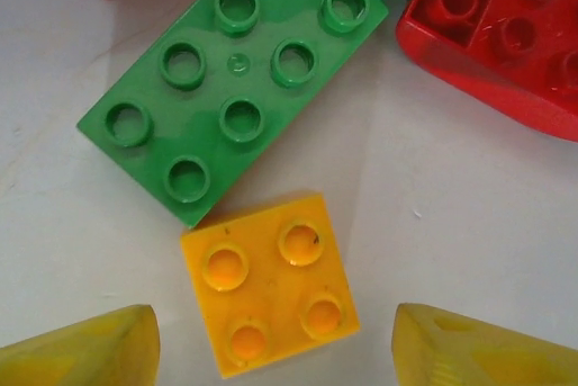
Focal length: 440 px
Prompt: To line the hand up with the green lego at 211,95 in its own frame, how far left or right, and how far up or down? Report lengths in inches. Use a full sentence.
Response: In the end effector's frame, pointing the fingers straight at the green lego at 211,95 calls for a shift of 0.5 in left and 1.8 in up.

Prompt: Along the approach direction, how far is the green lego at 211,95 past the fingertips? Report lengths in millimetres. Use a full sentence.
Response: The gripper's remaining advance to be level with the green lego at 211,95 is 17 mm.

